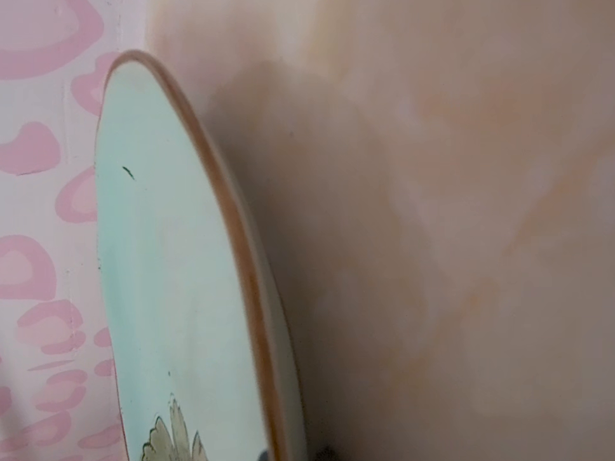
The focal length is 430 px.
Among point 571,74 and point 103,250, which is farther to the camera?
point 103,250

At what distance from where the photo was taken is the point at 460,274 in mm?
64

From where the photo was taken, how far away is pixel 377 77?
0.07m

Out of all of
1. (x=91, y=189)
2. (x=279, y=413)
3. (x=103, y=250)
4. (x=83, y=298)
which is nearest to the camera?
(x=279, y=413)

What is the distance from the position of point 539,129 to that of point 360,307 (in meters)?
0.04

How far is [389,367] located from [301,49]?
0.06m

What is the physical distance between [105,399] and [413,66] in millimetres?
510

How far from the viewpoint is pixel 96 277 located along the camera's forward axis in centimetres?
33.6

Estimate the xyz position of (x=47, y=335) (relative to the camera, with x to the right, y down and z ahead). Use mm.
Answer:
(-224, 84, 358)

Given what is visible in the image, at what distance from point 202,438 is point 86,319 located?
276mm

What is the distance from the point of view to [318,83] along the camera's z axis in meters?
0.09

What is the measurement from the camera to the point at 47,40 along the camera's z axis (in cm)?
21.1

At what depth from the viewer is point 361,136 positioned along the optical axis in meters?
0.08

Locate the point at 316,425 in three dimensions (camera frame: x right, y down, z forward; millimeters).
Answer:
(2, 44, 102)

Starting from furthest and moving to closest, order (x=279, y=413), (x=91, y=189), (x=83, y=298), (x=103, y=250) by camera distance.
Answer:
(x=83, y=298) > (x=91, y=189) > (x=103, y=250) > (x=279, y=413)

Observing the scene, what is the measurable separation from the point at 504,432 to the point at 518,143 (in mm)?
37

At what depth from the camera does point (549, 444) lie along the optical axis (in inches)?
2.19

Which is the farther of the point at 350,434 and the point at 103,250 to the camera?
the point at 103,250

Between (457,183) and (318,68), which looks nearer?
(457,183)

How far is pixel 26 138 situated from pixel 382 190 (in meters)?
0.24

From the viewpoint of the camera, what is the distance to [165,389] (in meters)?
0.17

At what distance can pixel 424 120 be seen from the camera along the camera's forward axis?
0.07m

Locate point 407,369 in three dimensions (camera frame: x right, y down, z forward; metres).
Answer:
(0.017, 0.023, 0.075)
